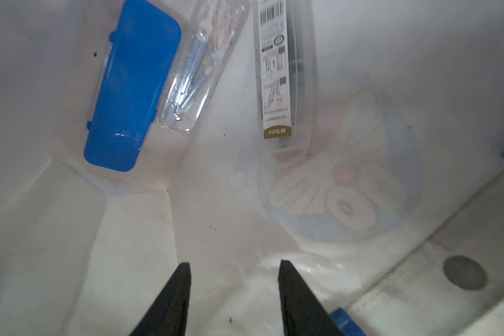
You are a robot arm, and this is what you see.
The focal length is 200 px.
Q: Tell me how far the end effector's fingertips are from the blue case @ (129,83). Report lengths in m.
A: 0.215
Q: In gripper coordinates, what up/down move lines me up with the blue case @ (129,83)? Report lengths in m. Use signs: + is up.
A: 0.060
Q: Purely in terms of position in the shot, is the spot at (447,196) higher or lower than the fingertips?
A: higher
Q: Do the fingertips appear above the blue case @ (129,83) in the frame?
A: no
